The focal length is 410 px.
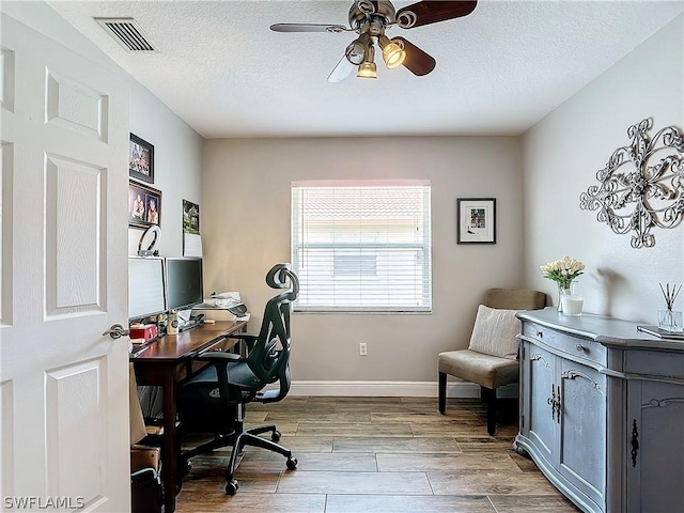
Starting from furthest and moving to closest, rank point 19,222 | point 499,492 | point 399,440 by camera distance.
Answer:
point 399,440 > point 499,492 > point 19,222

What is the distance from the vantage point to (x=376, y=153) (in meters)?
3.78

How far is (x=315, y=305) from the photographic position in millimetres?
3812

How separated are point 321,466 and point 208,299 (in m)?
1.78

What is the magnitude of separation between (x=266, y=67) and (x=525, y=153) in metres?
2.46

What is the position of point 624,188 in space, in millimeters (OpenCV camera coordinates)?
(1620, -389, 2342)

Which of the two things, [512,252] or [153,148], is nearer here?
[153,148]

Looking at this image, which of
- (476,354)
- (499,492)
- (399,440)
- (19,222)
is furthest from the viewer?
(476,354)

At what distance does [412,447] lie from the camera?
2.75 meters

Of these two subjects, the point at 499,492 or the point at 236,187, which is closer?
the point at 499,492

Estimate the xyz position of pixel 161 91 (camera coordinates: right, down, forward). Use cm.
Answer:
(-122, -112, 277)

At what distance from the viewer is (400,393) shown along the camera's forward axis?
3752 mm

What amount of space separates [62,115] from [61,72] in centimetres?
16

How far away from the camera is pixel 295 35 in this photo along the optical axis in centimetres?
209

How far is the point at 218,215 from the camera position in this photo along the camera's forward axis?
3812 mm

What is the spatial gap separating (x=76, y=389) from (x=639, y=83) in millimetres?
3058

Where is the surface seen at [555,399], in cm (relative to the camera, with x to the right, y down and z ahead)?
(118, 79, 226)

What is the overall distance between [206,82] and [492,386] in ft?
9.31

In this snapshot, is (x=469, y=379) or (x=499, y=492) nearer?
(x=499, y=492)

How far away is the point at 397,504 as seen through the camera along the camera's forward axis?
2.11 m

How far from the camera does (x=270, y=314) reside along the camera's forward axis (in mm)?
2330

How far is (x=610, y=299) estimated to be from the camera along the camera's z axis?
8.09 ft

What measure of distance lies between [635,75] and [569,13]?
66 cm
